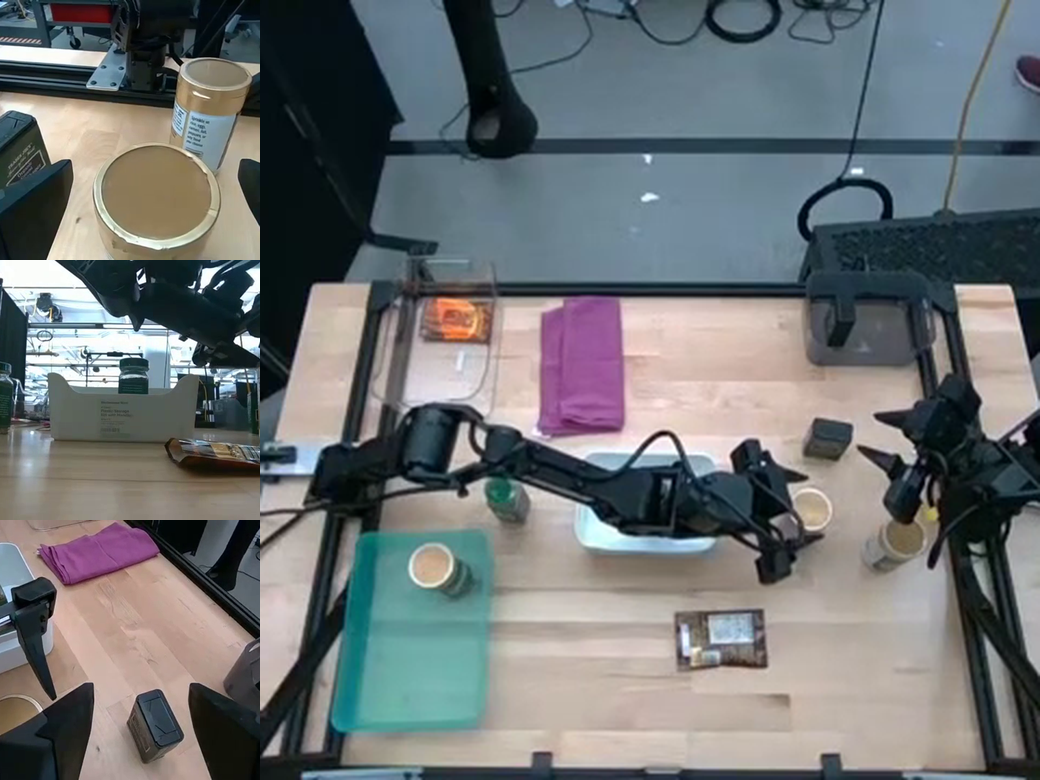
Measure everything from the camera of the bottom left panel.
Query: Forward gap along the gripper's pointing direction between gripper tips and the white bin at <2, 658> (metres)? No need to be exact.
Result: The axial distance from the jaws to the white bin at <2, 658> is 0.19 m.
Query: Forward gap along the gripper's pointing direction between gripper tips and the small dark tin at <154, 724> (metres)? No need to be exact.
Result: The axial distance from the jaws to the small dark tin at <154, 724> is 0.10 m.
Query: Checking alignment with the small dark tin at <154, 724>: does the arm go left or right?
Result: Aligning the TCP with the small dark tin at <154, 724> requires a shift to the right.
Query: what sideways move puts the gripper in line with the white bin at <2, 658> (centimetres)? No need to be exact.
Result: The side offset from the fingertips to the white bin at <2, 658> works out to 17 cm left.
